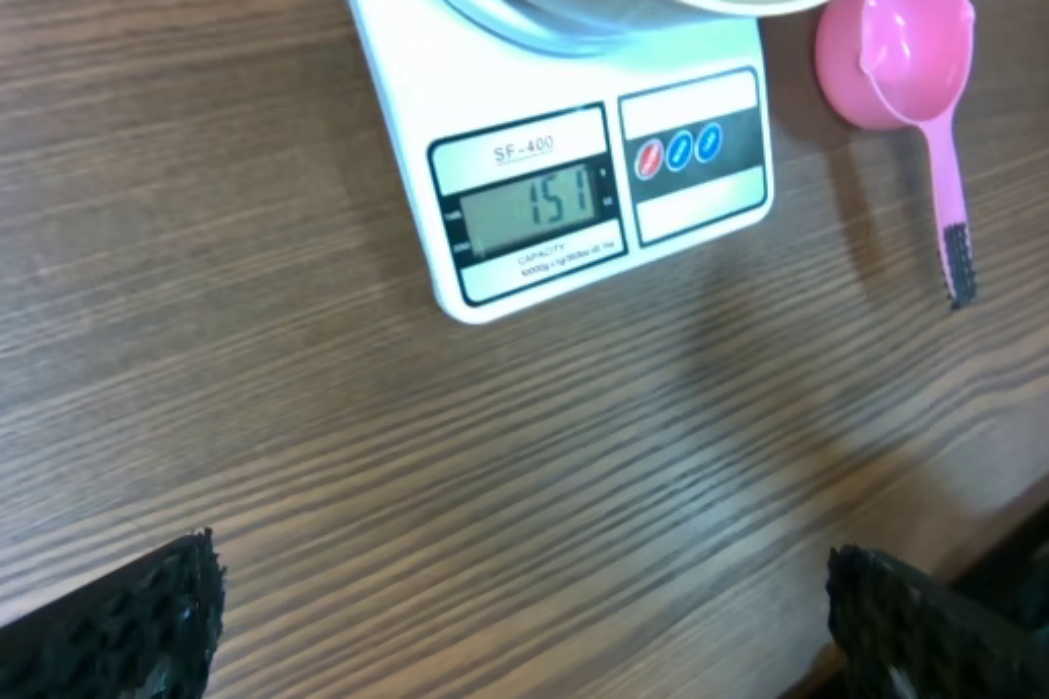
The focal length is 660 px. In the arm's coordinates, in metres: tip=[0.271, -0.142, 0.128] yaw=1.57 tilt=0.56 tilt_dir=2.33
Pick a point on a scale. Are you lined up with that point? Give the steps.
Scale: at (578, 132)
Where the gripper would land: (368, 413)
Gap right in the picture ≈ 0.068 m
Gap up in the picture ≈ 0.095 m
Picture right, in the arm's axes = (cos(yaw), sin(yaw)) = (cos(1.57), sin(1.57)) = (0.001, 1.000)
Picture up, in the arm's axes = (-sin(yaw), cos(yaw)) = (-1.000, 0.001)
Move = gap right × picture right + gap up × picture up = 0.068 × (0.001, 1.000) + 0.095 × (-1.000, 0.001) = (-0.095, 0.068) m
Goal = tip + move = (0.271, -0.142) + (-0.095, 0.068) = (0.176, -0.074) m
Length of the move = √((-0.095)² + 0.068²) = 0.117 m
Lined up (within 0.02 m)? 0.117 ≥ 0.02, so no
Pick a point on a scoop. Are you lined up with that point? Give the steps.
Scoop: at (894, 41)
Where the gripper would land: (368, 413)
Gap right in the picture ≈ 0.239 m
Gap up in the picture ≈ 0.158 m
Picture right, in the arm's axes = (cos(yaw), sin(yaw)) = (cos(1.57), sin(1.57)) = (0.001, 1.000)
Picture up, in the arm's axes = (-sin(yaw), cos(yaw)) = (-1.000, 0.001)
Move = gap right × picture right + gap up × picture up = 0.239 × (0.001, 1.000) + 0.158 × (-1.000, 0.001) = (-0.158, 0.239) m
Goal = tip + move = (0.271, -0.142) + (-0.158, 0.239) = (0.113, 0.097) m
Length of the move = √((-0.158)² + 0.239²) = 0.287 m
Lined up (within 0.02 m)? 0.287 ≥ 0.02, so no
